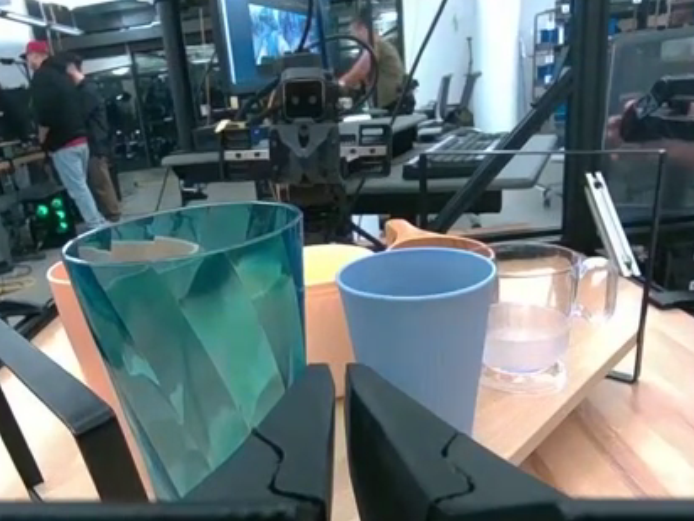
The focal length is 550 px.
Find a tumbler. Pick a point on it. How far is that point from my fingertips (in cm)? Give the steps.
Where the fingertips would meet: pixel (339, 392), depth ≈ 11.0 cm
Tumbler: pixel (194, 333), depth ≈ 17.8 cm
Forward = object depth - fingertip depth = 17.8 - 11.0 = 6.8 cm
Right of the fingertips ≈ -4.1 cm
Down from the fingertips ≈ -0.7 cm
Distance = √(forward² + right² + down²) = √(6.8² + (-4.1)² + (-0.7)²) = 8.0 cm
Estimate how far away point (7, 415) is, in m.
0.311
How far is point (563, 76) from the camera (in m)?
0.698
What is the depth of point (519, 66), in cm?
367.0
